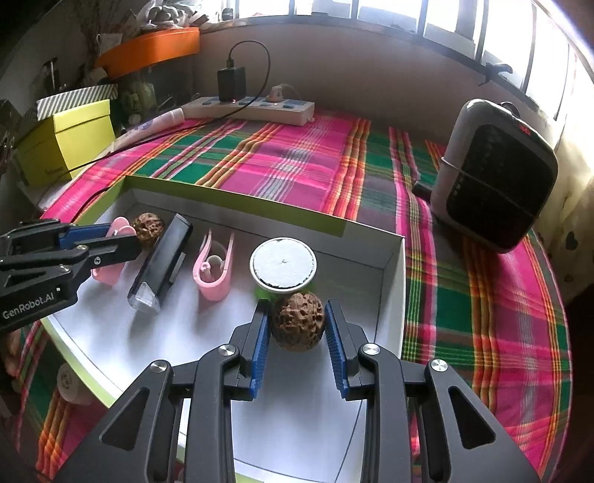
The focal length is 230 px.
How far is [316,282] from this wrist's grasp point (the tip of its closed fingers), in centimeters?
2.5

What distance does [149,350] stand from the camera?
4.23 inches

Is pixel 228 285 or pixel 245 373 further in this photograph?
pixel 228 285

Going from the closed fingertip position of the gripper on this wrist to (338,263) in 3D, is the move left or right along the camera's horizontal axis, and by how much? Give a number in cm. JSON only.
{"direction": "right", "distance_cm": 2.8}

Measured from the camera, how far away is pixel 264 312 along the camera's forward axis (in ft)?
0.351

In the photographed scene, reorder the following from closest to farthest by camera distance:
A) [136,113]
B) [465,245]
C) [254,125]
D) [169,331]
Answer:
[169,331] → [465,245] → [254,125] → [136,113]

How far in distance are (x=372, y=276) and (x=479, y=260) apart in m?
0.127

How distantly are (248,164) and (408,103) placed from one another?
0.376m

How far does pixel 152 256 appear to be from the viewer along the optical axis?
0.387 feet

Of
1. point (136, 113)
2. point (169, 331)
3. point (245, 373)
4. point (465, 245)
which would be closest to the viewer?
point (245, 373)

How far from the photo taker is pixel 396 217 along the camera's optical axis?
19.5 cm

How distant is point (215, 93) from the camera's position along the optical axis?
0.464 metres

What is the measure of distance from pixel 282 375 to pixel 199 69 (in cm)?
66.1

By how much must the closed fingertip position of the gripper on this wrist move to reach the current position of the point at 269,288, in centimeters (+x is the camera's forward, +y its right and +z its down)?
(-2.3, -1.3, -1.8)

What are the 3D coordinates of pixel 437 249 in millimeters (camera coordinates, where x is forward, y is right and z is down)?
(174, 126, 0)

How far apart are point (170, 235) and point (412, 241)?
186mm

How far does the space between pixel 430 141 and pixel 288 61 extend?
346 mm

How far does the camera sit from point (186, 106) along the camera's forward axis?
348 mm

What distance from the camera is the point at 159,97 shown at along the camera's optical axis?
0.373 metres

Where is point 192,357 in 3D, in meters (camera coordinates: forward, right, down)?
(0.109, -0.058, 0.061)

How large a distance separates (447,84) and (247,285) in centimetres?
52.0

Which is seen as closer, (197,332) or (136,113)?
(197,332)

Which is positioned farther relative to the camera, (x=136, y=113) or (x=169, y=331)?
(x=136, y=113)

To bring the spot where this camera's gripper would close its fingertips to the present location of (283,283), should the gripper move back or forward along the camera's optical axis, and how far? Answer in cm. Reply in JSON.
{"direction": "back", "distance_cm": 2.1}

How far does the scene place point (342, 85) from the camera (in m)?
0.384

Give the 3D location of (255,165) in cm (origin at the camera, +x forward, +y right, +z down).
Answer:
(23.4, -4.4, -9.1)

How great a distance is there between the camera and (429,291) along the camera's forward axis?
0.148m
